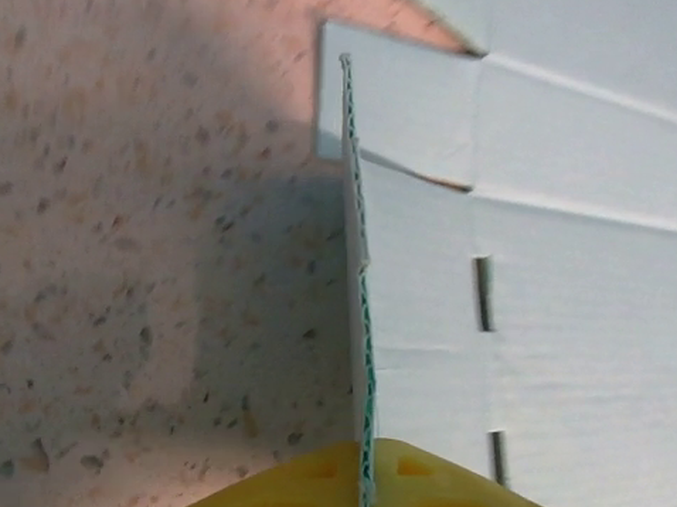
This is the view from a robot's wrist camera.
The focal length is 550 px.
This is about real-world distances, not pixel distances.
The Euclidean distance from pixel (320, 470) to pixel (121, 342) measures 5.5 cm.
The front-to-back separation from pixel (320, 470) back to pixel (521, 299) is 7.9 cm.
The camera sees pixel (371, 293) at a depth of 13.6 cm.
